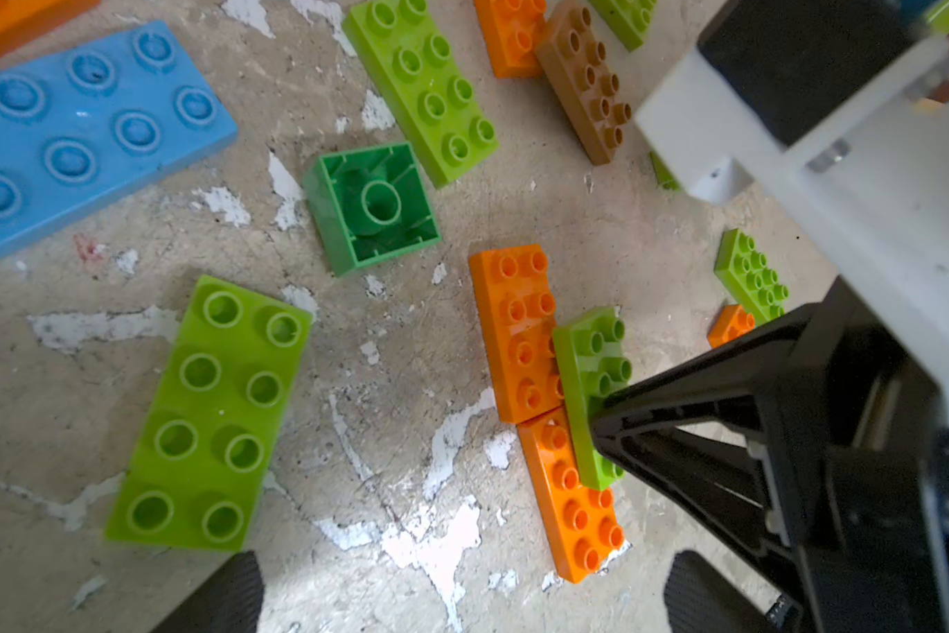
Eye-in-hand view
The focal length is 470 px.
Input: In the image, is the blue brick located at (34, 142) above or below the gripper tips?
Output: above
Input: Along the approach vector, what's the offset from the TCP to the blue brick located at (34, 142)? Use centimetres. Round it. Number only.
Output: 5
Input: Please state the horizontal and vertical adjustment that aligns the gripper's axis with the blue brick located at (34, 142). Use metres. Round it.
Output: 0.10 to the left and 0.07 up
